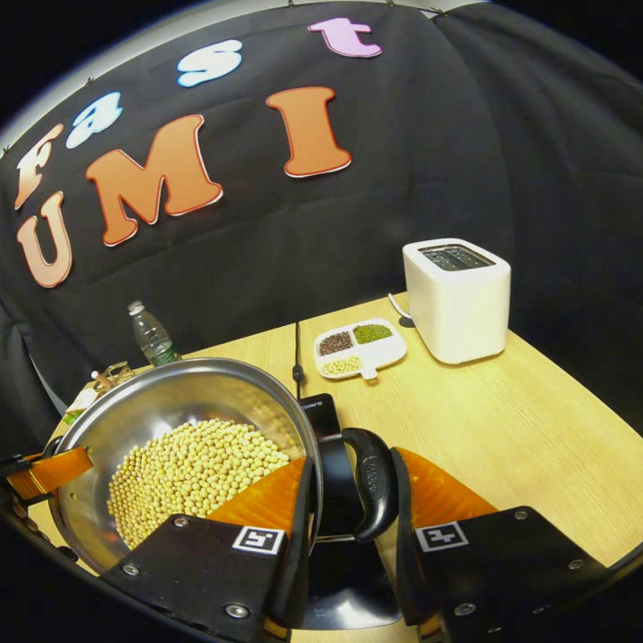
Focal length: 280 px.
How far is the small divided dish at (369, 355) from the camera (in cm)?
48.1
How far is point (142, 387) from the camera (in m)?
0.237
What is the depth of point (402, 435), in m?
0.321
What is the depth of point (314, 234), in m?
0.656
